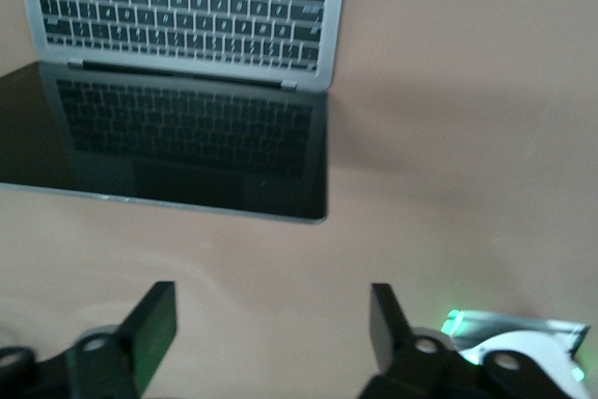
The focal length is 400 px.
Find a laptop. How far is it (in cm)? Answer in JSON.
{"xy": [183, 17], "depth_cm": 38.4}
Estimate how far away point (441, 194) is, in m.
0.466
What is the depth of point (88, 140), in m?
0.287
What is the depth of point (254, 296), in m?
0.545
